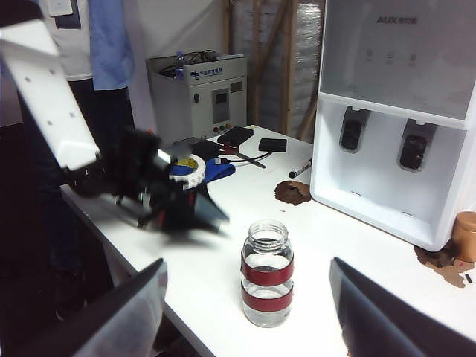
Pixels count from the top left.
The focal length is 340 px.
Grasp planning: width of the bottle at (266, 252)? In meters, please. 0.059 meters
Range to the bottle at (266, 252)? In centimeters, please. 38.7 centimeters
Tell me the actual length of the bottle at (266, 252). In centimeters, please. 13.4 centimeters
